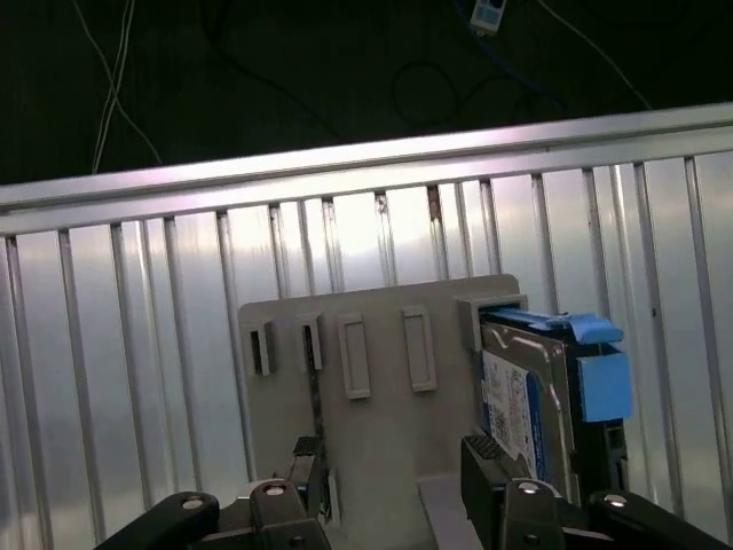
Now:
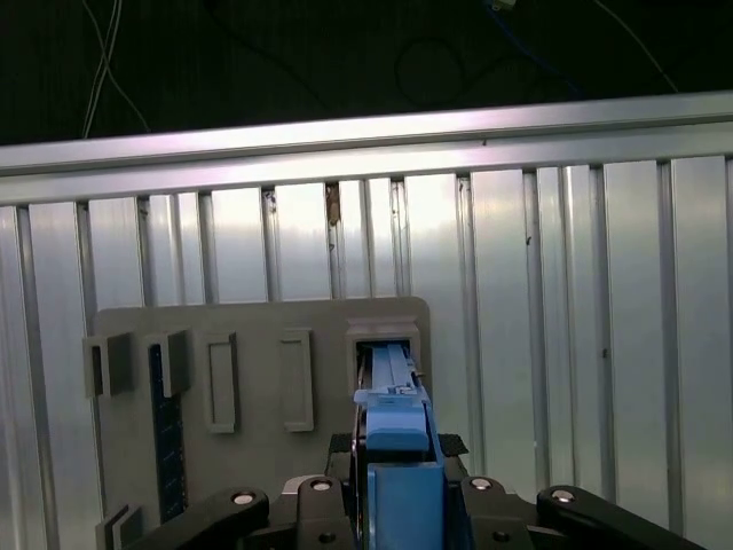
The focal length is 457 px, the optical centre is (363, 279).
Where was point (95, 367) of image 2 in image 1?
[253, 347]
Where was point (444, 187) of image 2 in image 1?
[522, 185]
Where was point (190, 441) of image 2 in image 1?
[328, 409]
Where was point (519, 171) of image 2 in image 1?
[579, 170]
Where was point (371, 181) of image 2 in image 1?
[464, 183]
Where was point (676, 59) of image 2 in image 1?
[642, 74]
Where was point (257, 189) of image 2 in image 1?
[371, 194]
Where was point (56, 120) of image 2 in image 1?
[66, 152]
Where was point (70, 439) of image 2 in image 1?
[217, 417]
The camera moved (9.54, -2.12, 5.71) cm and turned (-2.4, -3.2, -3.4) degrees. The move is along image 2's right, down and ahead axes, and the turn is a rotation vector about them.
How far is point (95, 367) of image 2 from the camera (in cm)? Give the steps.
In image 1: (253, 347)
Lens distortion: small
Without the rotation = (253, 347) rotated by (2.4, 3.2, 3.4) degrees = (277, 321)
Disparity in x = 277 - 95 = 182 px
Pixels from centre = 277 - 363 = -86 px
Depth = (focal length * move right - pixels from centre * move ahead) / disparity = (457 * 9.54 - (-86) * 5.71) / 182 = (4359.78 - (-491.06)) / 182 = 4850.84 / 182 = 26.7 cm
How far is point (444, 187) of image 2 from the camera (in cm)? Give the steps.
In image 1: (522, 185)
Lens distortion: small
Without the rotation = (522, 185) rotated by (2.4, 3.2, 3.4) degrees = (559, 173)
Disparity in x = 559 - 444 = 115 px
Pixels from centre = 559 - 363 = 196 px
Depth = (focal length * move right - pixels from centre * move ahead) / disparity = (457 * 9.54 - 196 * 5.71) / 115 = (4359.78 - 1119.16) / 115 = 3240.62 / 115 = 28.2 cm
